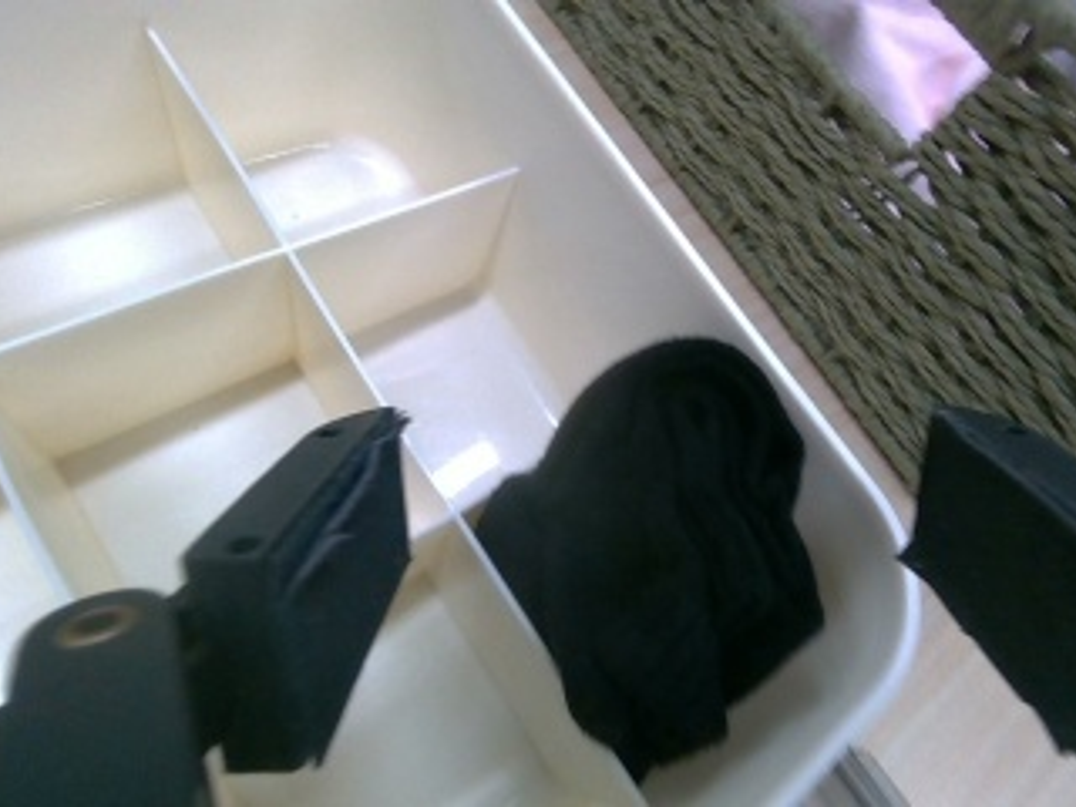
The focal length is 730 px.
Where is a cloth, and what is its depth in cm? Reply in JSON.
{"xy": [637, 536], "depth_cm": 12.5}
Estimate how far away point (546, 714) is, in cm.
14.8
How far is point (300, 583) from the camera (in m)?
0.07
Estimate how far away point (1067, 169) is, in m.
0.16
